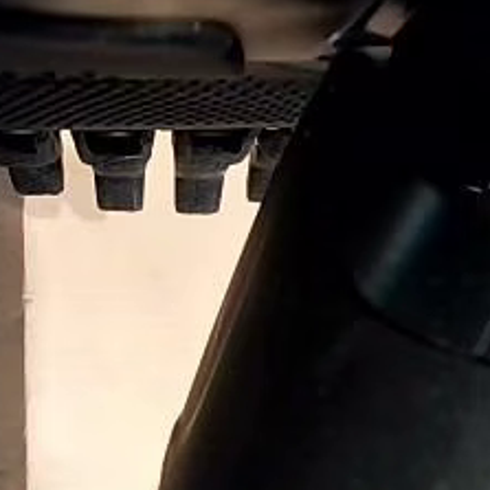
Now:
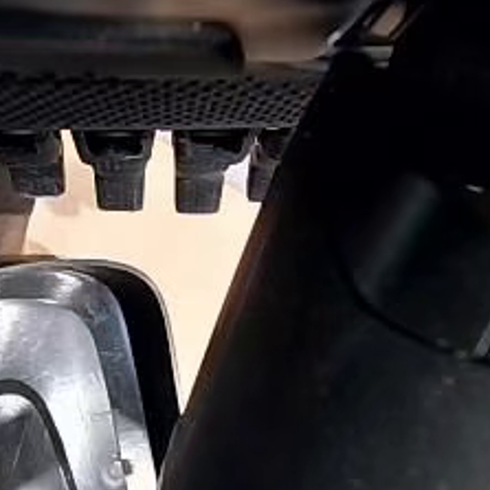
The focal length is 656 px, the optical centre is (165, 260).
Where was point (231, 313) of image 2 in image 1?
on the gripper
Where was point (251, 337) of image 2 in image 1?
on the gripper
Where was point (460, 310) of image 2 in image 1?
on the gripper
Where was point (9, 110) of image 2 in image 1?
on the gripper
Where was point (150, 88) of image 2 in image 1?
on the gripper
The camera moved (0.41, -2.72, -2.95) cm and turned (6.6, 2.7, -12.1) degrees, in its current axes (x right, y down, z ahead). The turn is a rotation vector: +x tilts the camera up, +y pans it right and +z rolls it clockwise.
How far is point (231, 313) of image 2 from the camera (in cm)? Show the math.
In image 1: it moves with the camera, so can't triangulate
Depth ≈ 6.9 cm
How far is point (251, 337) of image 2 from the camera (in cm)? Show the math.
In image 1: it moves with the camera, so can't triangulate
Depth ≈ 6.5 cm
